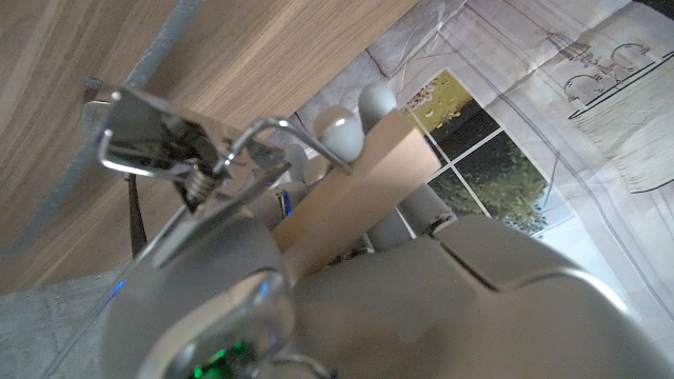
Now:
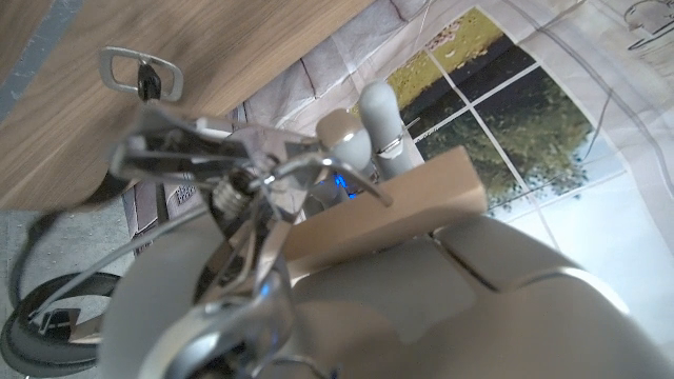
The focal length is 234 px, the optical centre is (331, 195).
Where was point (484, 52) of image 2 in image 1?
[458, 114]
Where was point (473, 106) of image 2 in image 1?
[453, 164]
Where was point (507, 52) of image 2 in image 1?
[476, 116]
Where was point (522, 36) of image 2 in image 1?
[487, 101]
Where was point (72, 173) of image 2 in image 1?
[98, 245]
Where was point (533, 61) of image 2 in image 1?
[498, 126]
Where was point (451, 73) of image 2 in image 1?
[432, 132]
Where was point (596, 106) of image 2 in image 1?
[548, 166]
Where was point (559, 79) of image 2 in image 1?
[519, 142]
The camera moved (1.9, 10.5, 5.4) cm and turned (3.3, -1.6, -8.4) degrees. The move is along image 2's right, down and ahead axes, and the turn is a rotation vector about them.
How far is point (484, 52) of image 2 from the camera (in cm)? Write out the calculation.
Same point in image 1: (458, 114)
Lens distortion: small, but non-square pixels can throw off triangulation
Depth by eye ≈ 29.6 cm
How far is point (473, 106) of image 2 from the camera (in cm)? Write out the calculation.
Same point in image 1: (453, 164)
Lens distortion: small, but non-square pixels can throw off triangulation
Depth by eye ≈ 28.5 cm
